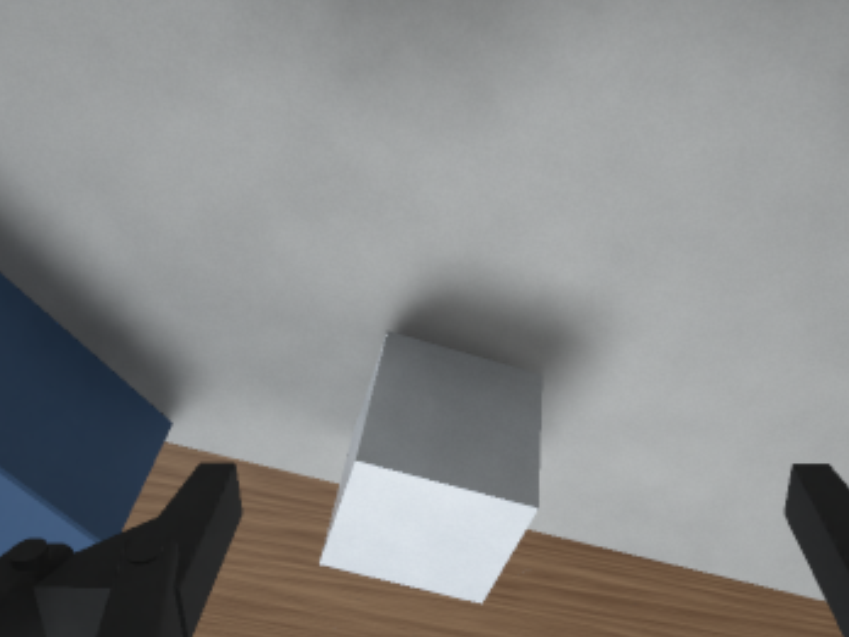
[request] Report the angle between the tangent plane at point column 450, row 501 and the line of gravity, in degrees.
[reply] 90 degrees
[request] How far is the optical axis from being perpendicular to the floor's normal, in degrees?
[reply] 48 degrees
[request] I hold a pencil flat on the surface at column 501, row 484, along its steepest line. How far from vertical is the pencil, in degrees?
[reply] 1 degree
